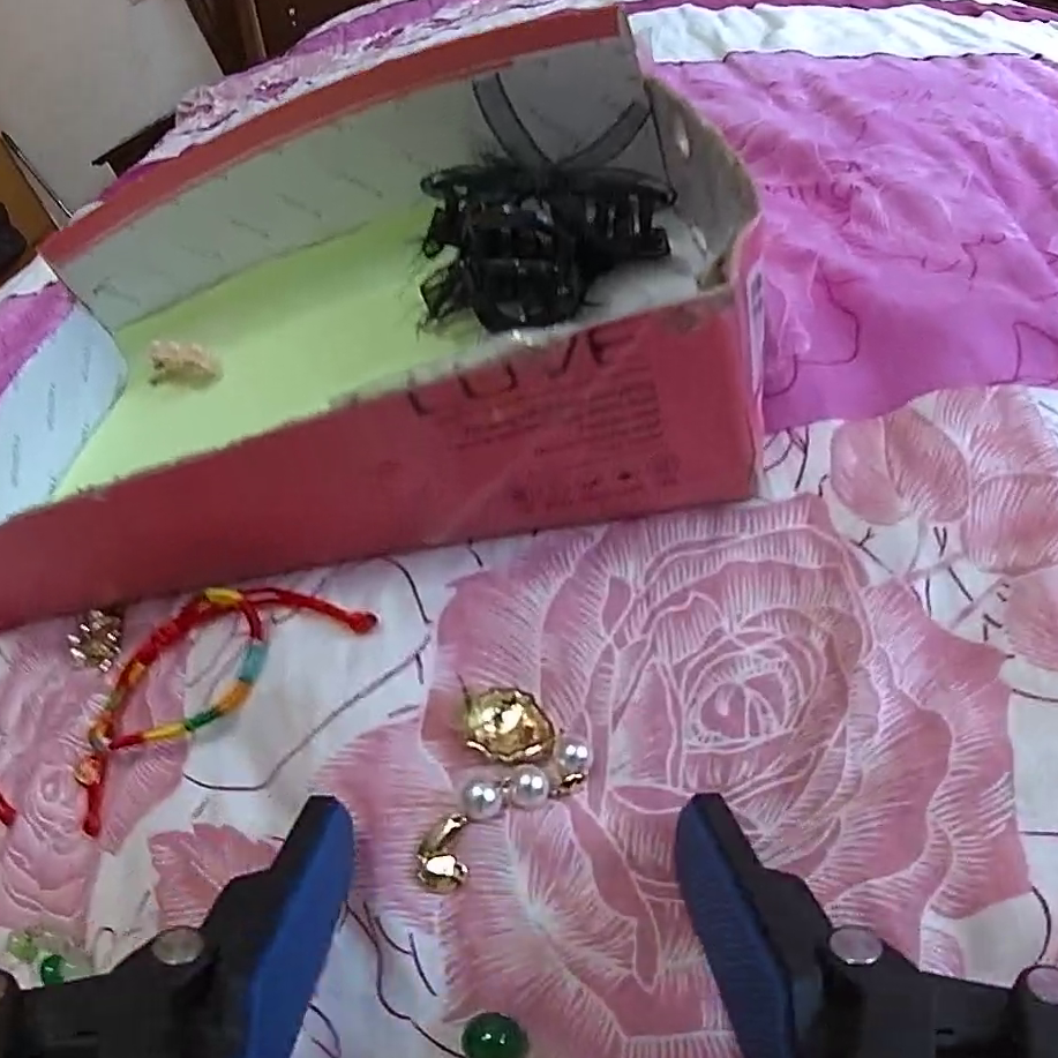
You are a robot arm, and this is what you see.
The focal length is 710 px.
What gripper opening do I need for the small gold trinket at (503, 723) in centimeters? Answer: Roughly 1.8 cm.
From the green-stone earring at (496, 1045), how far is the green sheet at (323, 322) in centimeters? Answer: Roughly 24.9 cm.
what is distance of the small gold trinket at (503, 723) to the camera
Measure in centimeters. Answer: Roughly 13.4 cm.
